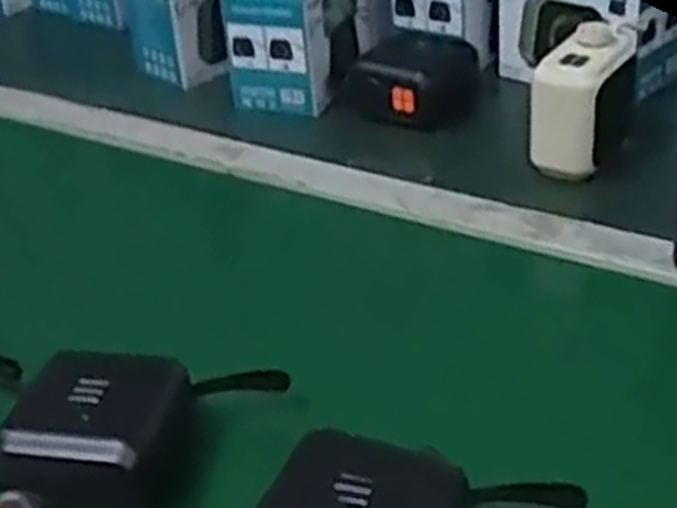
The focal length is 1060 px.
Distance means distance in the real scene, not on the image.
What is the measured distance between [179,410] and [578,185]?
1.258 ft

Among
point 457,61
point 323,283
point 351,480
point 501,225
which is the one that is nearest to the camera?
point 351,480

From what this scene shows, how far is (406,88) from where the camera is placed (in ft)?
2.92

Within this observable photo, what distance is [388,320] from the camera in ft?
3.33

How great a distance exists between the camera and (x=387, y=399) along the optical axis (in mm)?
1031

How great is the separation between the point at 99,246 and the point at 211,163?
180 mm

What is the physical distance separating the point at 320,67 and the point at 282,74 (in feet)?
0.12

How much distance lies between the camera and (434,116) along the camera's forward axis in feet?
2.99

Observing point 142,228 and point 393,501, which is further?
point 142,228

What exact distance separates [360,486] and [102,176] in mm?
587

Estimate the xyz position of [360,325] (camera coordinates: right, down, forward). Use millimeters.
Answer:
(21, 69, 1024)

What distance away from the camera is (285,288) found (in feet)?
3.36

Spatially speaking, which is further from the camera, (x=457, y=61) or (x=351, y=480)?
(x=457, y=61)

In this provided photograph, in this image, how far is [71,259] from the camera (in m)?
1.02

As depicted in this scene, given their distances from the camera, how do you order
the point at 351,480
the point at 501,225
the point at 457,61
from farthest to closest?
the point at 457,61
the point at 501,225
the point at 351,480

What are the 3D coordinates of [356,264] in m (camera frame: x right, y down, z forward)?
(0.017, 0.010, 1.010)

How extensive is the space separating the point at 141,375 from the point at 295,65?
429mm

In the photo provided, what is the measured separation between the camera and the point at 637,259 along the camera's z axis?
73.4 centimetres

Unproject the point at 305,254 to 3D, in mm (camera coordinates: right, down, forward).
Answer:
(-31, 0, 1009)

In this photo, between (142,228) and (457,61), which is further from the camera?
(142,228)

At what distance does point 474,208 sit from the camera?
798mm

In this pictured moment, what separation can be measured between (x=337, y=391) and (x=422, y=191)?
0.959ft

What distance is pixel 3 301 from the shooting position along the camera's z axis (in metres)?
1.04
